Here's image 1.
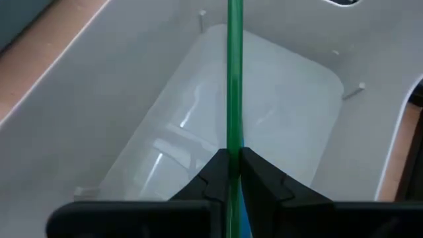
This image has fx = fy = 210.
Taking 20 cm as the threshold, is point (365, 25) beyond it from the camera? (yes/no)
no

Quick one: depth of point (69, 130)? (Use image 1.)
10.1 cm

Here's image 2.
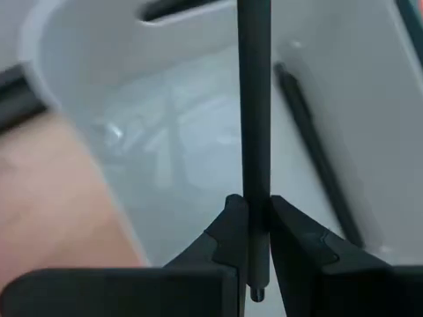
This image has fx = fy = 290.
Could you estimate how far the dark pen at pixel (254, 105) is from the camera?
8.7 cm

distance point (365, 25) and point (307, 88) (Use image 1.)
5.3 cm

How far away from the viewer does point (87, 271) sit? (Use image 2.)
3.7 cm

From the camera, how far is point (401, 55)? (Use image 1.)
11.4 cm

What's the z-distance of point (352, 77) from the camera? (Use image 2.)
13.2 cm

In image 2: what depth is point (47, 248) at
14.7 cm

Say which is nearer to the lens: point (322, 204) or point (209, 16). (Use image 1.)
point (322, 204)

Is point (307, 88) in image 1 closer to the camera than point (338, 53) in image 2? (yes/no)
no

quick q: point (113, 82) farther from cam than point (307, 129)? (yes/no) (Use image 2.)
no

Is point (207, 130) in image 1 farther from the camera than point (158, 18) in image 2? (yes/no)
yes

